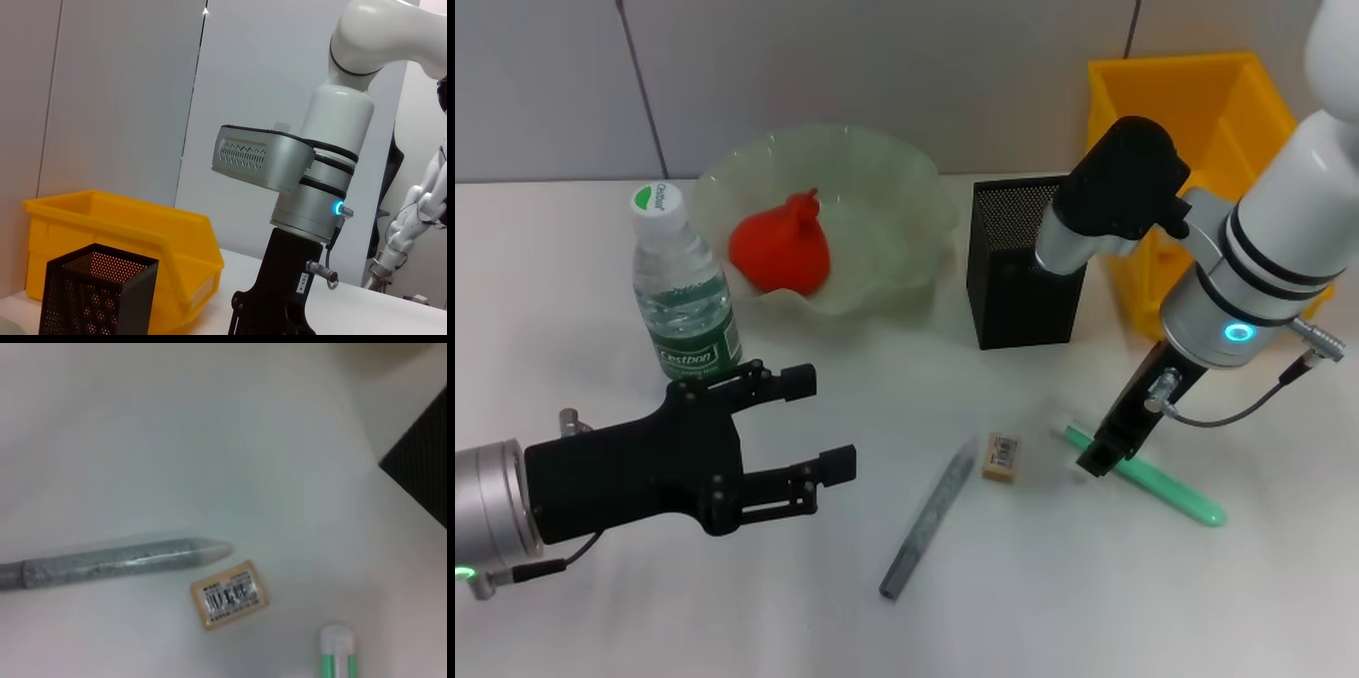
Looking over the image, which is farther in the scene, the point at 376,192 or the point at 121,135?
the point at 376,192

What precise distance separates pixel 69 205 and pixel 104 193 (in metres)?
0.063

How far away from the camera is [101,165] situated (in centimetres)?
64.1

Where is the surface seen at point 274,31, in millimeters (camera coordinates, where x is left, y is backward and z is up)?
(-110, -837, 272)

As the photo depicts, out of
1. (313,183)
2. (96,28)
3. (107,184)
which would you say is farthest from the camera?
(107,184)

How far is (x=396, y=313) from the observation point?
26.51 inches

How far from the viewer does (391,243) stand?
192.0 cm

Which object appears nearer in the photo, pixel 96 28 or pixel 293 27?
pixel 96 28

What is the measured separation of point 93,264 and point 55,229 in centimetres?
9.7

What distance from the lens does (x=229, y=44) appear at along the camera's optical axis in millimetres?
862

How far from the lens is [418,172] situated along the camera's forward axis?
2.545 metres

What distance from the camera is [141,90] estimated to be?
0.706 meters

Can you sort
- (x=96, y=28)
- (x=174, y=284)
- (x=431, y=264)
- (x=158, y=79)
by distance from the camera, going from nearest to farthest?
(x=174, y=284) < (x=96, y=28) < (x=158, y=79) < (x=431, y=264)

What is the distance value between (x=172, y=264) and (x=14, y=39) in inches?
11.50

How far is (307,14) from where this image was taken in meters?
0.820

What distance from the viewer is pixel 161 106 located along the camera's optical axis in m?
0.777

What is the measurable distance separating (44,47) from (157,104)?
0.282 metres

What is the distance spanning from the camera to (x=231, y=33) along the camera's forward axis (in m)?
0.861

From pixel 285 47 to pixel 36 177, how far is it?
0.533m

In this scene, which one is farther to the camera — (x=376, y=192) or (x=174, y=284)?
(x=376, y=192)

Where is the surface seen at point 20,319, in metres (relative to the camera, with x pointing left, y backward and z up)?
(0.218, -0.470, -0.164)

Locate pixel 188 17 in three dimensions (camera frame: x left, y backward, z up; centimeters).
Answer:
(5.7, -81.5, 29.2)

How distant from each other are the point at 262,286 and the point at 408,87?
2478 millimetres
